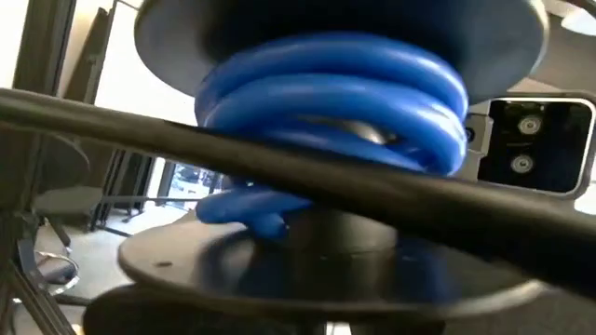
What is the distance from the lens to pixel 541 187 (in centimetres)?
13.4

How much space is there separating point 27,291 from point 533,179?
1.851ft

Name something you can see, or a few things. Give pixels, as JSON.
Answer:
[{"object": "thin blue cord", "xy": [335, 102]}]

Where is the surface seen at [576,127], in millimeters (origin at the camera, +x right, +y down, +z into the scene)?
(123, -18, 133)

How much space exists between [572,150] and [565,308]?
134mm

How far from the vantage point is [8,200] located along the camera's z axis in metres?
0.379

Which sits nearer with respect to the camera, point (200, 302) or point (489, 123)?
point (200, 302)

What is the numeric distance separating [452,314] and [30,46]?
50.1cm

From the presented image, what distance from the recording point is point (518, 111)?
142 mm

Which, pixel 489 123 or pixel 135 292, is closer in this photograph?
pixel 135 292

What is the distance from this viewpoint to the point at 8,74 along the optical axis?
354mm

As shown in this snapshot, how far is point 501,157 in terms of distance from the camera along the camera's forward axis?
0.144m

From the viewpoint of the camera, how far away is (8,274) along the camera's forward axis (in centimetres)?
38.6

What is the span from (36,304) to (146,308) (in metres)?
0.528

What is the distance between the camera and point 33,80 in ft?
1.200

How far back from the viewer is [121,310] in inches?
1.37

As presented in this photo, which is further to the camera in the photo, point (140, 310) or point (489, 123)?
point (489, 123)

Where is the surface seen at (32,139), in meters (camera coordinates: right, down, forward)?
(-0.347, -0.037, 0.379)
